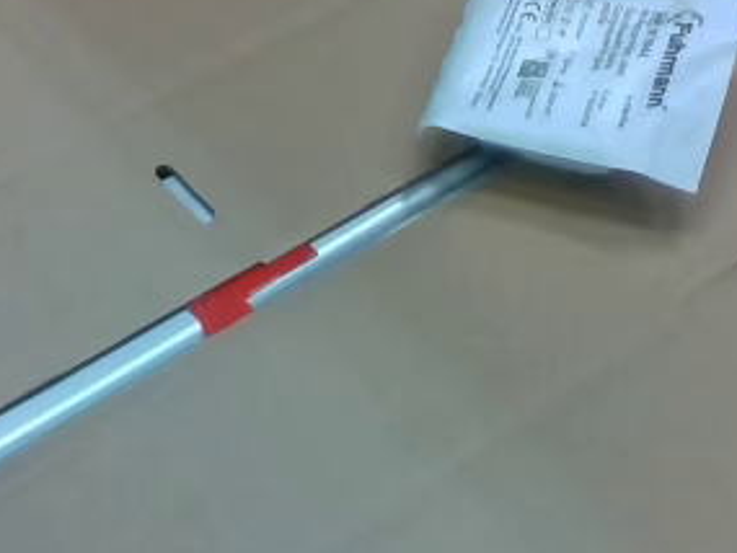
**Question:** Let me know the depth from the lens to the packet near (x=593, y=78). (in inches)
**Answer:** Roughly 18.4 inches from the viewpoint.

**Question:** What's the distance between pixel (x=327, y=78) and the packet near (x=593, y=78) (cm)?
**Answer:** They're about 8.8 centimeters apart.

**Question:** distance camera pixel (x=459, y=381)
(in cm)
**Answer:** Pixel (x=459, y=381) sits about 43.0 centimeters away.

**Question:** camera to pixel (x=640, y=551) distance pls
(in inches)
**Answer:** 15.6 inches, roughly.

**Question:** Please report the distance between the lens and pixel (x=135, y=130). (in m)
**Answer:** I'd estimate 0.490 meters.

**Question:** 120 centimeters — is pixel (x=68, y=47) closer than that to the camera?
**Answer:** Yes.

